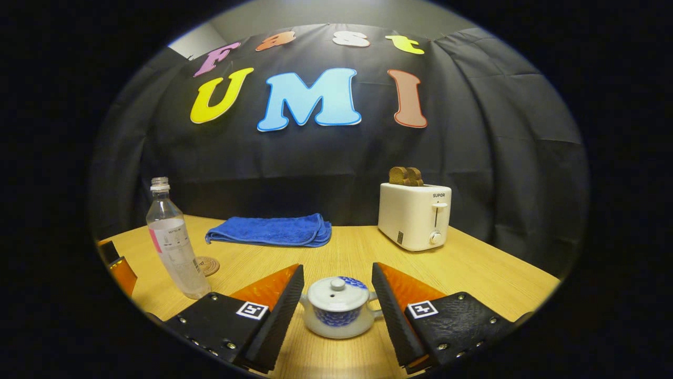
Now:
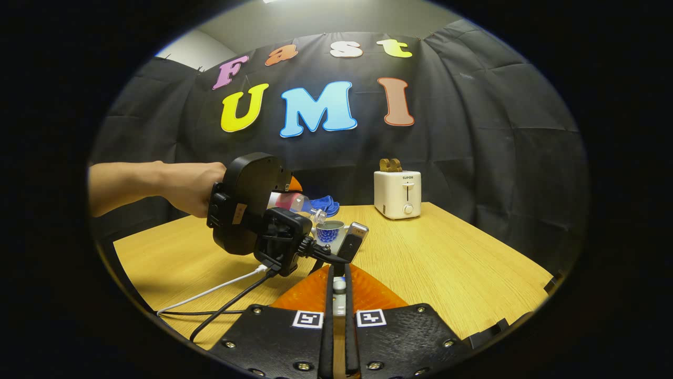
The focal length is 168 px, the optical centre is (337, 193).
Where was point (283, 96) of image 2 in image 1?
[269, 81]
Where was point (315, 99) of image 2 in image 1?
[309, 85]
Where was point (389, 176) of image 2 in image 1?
[413, 192]
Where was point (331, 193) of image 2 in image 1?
[320, 210]
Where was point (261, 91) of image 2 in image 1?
[243, 76]
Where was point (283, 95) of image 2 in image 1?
[268, 80]
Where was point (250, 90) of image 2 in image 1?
[231, 75]
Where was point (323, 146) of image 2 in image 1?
[313, 146]
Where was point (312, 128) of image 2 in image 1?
[300, 121]
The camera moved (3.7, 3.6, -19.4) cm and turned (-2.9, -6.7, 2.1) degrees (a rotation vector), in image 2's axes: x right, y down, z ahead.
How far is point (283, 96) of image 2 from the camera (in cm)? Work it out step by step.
Match in image 1: (269, 81)
Lens distortion: too large to triangulate
Estimated depth: about 67.9 cm
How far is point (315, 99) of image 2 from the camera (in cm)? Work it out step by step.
Match in image 1: (309, 85)
Lens distortion: too large to triangulate
Estimated depth: about 67.5 cm
